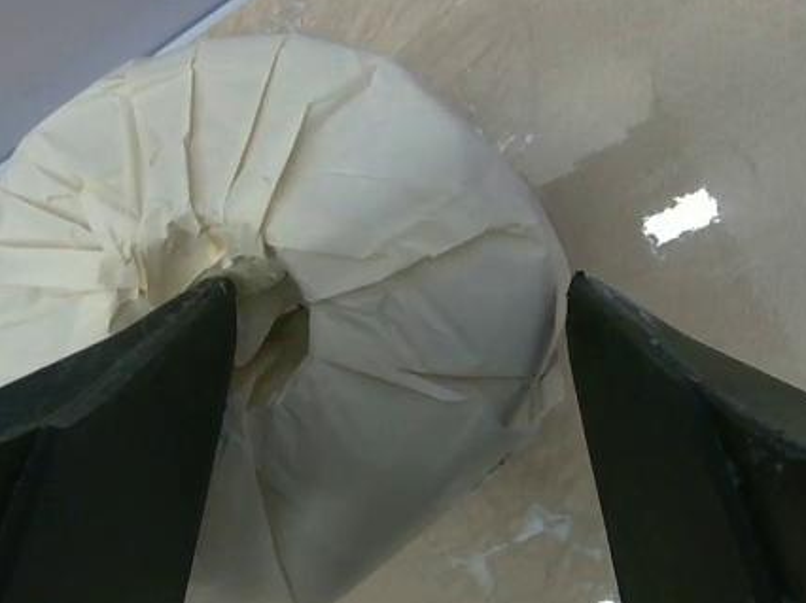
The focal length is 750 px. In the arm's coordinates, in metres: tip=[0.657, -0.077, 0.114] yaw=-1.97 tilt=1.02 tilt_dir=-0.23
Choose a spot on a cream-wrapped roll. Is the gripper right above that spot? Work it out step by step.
Cream-wrapped roll: at (282, 178)
Where the gripper would land: (399, 293)
Gap right in the image ≈ -0.014 m
Gap up in the image ≈ 0.019 m
Image right, in the arm's axes = (cos(yaw), sin(yaw)) = (cos(-1.97), sin(-1.97)) = (-0.389, -0.921)
Image up, in the arm's axes = (-sin(yaw), cos(yaw)) = (0.921, -0.389)
Move = gap right × image right + gap up × image up = -0.014 × (-0.389, -0.921) + 0.019 × (0.921, -0.389) = (0.023, 0.006) m
New position = tip + move = (0.657, -0.077) + (0.023, 0.006) = (0.680, -0.071) m
Length of the move = √(0.023² + 0.006²) = 0.024 m
Lined up (within 0.02 m)? 0.024 ≥ 0.02, so no
